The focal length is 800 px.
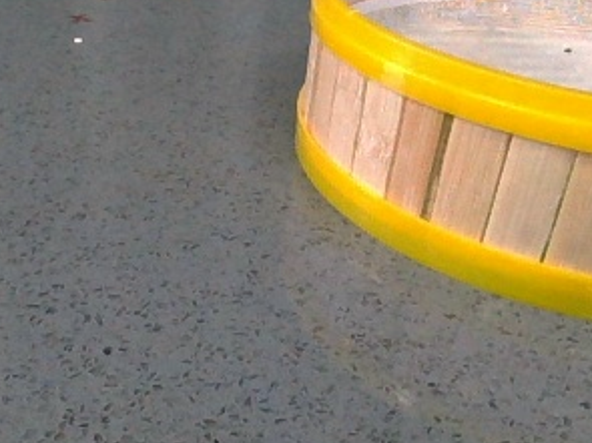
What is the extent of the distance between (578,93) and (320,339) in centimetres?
9.6

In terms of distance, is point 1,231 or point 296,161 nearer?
point 1,231

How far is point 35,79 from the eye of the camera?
0.377 metres

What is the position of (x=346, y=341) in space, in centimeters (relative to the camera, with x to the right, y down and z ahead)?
(1.4, 3.4, 22.7)

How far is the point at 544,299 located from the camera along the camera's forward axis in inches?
9.79

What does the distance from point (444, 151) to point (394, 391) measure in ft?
0.250

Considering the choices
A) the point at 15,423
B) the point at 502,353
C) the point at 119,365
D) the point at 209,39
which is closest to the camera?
the point at 15,423

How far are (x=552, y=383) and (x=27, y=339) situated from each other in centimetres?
14.2

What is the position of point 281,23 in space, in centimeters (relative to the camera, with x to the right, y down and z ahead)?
(-0.9, -12.1, 49.3)

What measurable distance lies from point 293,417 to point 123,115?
0.640ft

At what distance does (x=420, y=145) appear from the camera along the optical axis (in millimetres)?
251

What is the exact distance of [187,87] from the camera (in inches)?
15.23

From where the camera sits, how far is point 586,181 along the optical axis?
0.230 metres

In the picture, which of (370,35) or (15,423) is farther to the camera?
(370,35)

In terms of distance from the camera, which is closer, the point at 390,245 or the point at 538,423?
the point at 538,423

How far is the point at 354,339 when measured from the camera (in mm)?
228

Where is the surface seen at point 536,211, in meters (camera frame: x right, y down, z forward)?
(0.068, -0.003, 0.240)

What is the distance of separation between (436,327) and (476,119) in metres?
0.061

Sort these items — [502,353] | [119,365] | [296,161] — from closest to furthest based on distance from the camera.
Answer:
1. [119,365]
2. [502,353]
3. [296,161]

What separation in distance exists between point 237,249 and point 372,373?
68 millimetres

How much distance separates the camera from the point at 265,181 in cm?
30.7

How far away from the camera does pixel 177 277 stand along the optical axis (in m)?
0.245

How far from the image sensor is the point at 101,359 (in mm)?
207
